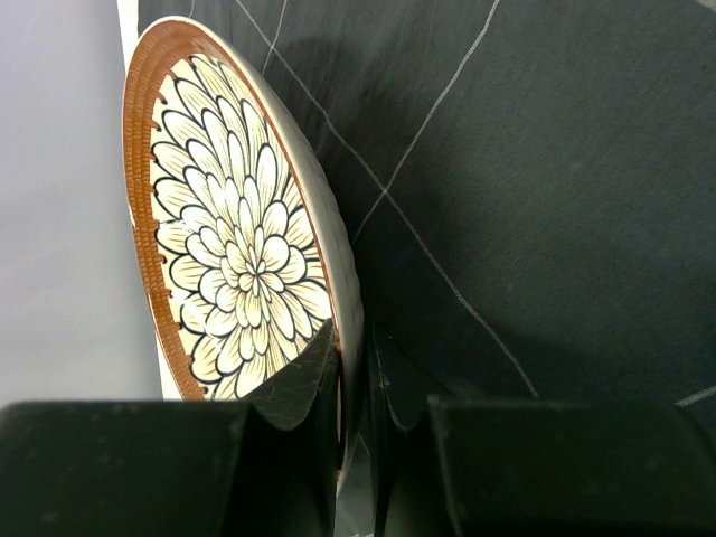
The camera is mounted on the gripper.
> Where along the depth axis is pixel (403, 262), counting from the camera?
15.2 cm
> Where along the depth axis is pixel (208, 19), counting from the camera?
24.5 cm
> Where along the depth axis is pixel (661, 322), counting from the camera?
9.2 cm
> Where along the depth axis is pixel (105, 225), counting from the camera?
48.3 cm
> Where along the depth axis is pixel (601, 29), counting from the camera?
9.1 cm
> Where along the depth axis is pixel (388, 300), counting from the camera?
16.2 cm
